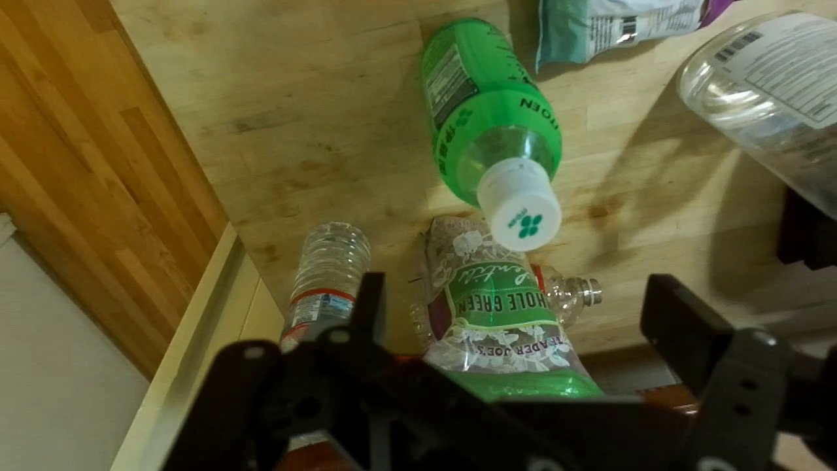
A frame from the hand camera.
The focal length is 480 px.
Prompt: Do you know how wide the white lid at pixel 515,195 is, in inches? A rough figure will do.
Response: 1 inch

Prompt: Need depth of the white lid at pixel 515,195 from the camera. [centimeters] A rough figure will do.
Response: 19 centimeters

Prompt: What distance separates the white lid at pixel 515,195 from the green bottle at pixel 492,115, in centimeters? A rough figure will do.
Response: 5 centimeters

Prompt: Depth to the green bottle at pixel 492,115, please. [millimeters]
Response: 219 millimeters

